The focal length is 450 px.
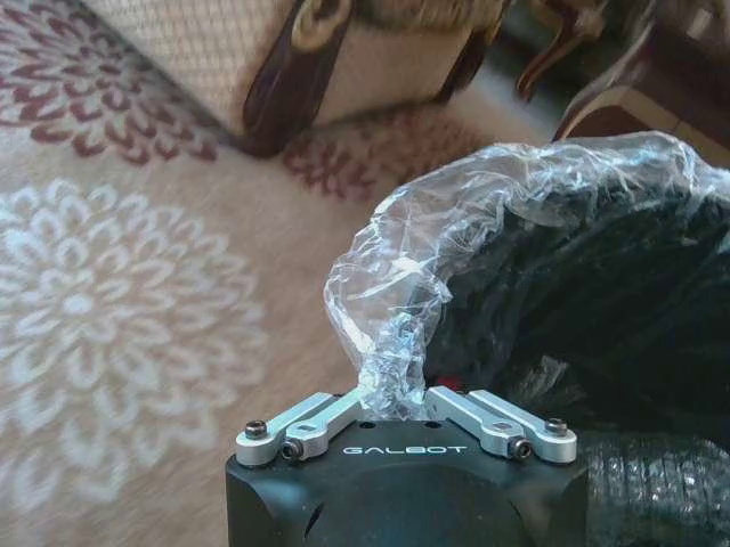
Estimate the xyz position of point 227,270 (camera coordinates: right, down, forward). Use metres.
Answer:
(-0.204, -0.013, 0.659)

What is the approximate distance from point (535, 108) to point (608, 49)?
1.093ft

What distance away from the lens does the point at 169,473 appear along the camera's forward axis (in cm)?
45.4

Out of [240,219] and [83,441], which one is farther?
[240,219]

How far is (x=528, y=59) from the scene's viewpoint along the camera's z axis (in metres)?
2.43

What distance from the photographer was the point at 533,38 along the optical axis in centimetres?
239.0

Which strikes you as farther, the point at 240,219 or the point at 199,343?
the point at 240,219

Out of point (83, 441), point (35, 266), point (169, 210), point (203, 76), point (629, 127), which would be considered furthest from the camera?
point (203, 76)

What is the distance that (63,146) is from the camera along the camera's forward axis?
0.69 m

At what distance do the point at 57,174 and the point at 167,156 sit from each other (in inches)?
6.74

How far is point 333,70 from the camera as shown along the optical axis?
33.57 inches

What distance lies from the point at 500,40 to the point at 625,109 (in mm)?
2205

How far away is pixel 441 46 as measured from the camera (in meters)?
1.16

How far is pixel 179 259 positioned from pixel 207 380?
0.640ft

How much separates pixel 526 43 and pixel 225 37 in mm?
2219

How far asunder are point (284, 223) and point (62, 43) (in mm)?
574

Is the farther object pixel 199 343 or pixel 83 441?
pixel 199 343

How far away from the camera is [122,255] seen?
0.60 meters

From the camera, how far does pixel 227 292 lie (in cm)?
63.4

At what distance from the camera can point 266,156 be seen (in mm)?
875

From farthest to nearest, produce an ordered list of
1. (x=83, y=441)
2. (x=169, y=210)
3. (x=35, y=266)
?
(x=169, y=210)
(x=35, y=266)
(x=83, y=441)

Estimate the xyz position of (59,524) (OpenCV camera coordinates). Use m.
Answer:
(-0.270, 0.216, 0.393)

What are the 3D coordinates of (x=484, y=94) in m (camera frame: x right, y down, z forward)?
(0.464, -0.737, 1.772)
